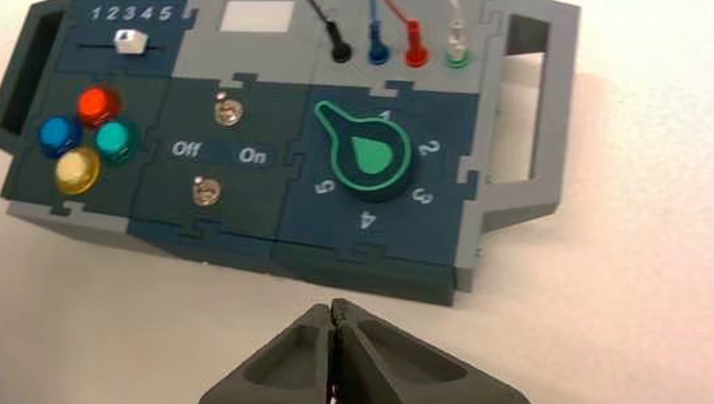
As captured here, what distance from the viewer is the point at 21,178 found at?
0.353 meters

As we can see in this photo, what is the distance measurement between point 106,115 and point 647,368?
367 millimetres

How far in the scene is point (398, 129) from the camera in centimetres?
29.0

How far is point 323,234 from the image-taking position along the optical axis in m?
0.301

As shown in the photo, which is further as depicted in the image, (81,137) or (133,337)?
(133,337)

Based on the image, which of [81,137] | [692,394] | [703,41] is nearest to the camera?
[692,394]

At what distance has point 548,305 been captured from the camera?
1.152 ft

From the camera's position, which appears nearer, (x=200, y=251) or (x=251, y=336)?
(x=200, y=251)

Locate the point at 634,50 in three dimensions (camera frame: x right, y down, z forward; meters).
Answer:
(0.186, -0.102, 0.394)

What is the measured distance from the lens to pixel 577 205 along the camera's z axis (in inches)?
14.46

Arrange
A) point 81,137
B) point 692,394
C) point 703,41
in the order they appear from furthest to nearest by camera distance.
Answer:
1. point 703,41
2. point 81,137
3. point 692,394

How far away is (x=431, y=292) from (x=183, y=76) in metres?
0.208

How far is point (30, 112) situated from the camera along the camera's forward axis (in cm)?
36.9

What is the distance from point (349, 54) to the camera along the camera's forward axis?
33.1 centimetres

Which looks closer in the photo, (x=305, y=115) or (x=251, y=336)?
(x=305, y=115)

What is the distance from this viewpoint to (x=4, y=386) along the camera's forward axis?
15.75 inches

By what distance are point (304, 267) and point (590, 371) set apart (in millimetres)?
181

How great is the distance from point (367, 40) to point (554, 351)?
219mm

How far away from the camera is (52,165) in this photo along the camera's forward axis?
35.1 cm

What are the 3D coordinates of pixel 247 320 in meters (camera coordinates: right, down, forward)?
(-0.078, 0.084, 0.382)

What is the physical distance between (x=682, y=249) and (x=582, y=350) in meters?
0.085

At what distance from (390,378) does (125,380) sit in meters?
0.357

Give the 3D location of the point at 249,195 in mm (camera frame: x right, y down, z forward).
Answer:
(-63, -4, 317)
